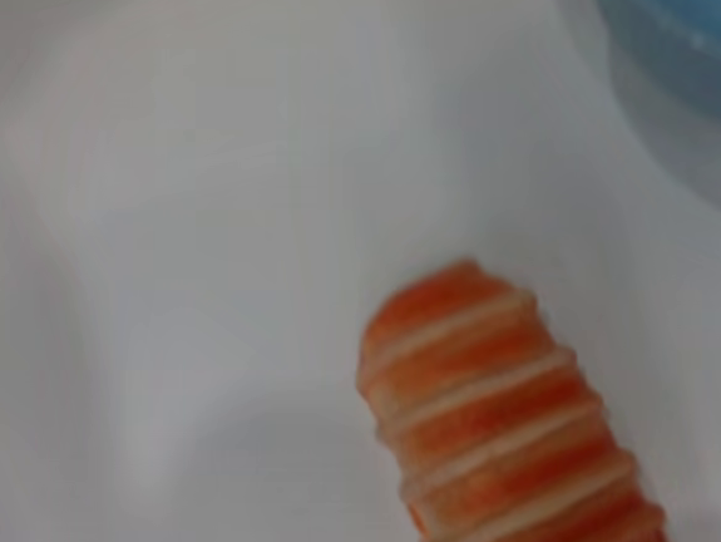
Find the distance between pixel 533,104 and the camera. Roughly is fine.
277mm
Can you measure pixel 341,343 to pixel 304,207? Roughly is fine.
51mm
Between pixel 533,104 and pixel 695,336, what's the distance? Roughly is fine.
98mm
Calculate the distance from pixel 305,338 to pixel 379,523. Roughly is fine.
63mm
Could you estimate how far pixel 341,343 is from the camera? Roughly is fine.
251mm
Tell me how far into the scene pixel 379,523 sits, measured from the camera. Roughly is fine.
232mm
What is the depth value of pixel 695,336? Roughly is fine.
247mm
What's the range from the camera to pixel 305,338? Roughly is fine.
252mm
